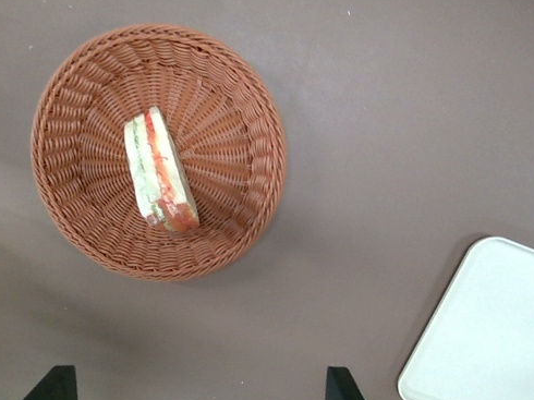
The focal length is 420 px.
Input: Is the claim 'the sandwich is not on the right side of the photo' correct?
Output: Yes
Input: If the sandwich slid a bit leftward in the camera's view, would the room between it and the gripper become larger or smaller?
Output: Larger
